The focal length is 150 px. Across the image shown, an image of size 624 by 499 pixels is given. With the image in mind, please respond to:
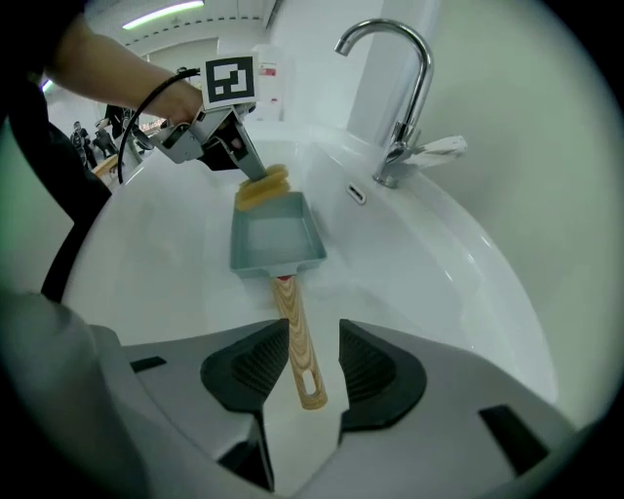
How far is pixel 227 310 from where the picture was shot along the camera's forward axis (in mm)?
199

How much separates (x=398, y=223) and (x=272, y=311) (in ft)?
0.730

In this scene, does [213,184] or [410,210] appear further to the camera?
[213,184]

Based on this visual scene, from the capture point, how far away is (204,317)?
0.605ft

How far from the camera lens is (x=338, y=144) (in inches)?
13.96

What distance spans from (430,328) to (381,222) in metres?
0.159

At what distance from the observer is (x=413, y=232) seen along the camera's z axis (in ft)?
0.555

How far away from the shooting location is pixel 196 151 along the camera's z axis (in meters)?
0.147

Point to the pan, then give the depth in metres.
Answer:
(275, 234), 0.304 metres

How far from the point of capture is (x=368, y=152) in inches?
11.61

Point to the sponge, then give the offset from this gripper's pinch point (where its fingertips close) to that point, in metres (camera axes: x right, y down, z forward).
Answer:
(262, 188), offset (-0.077, -0.152, 0.122)

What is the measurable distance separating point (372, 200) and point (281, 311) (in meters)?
0.205

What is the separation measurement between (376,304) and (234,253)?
25.1 centimetres

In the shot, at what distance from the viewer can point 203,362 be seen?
4.6cm

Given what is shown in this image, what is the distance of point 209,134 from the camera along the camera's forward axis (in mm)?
125

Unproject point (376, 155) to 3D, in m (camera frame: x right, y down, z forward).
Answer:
(0.139, -0.203, 0.278)

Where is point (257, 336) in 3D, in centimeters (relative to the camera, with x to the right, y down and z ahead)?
(-3.3, 5.3, 7.8)

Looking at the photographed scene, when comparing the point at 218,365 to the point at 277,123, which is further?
the point at 277,123

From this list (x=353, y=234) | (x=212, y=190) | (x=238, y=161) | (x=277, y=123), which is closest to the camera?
(x=238, y=161)
